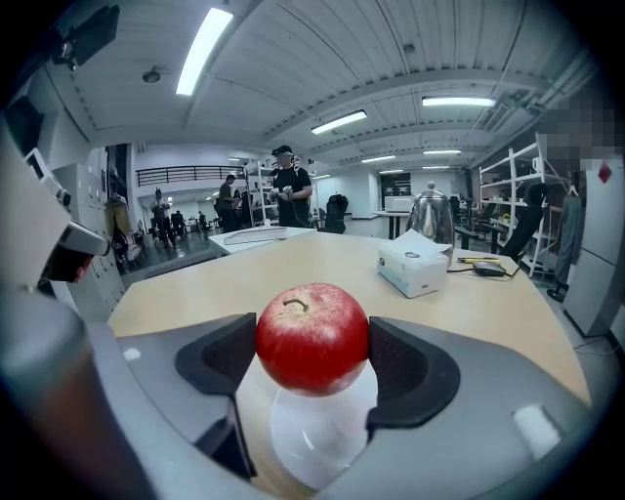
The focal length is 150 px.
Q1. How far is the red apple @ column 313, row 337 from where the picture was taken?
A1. About 66 mm.

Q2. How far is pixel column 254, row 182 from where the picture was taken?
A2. About 3289 mm.

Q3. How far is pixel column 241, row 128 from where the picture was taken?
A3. About 2610 mm.

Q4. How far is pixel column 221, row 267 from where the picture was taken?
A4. About 493 mm.

